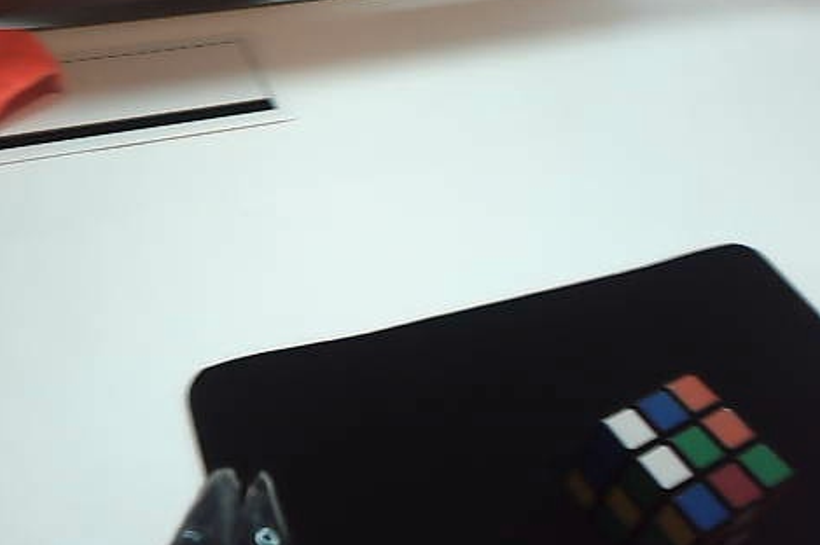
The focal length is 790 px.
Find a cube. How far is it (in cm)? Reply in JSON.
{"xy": [672, 477], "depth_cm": 31.9}
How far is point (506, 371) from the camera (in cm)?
41.9
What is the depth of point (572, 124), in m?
0.586
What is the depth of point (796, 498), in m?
0.376
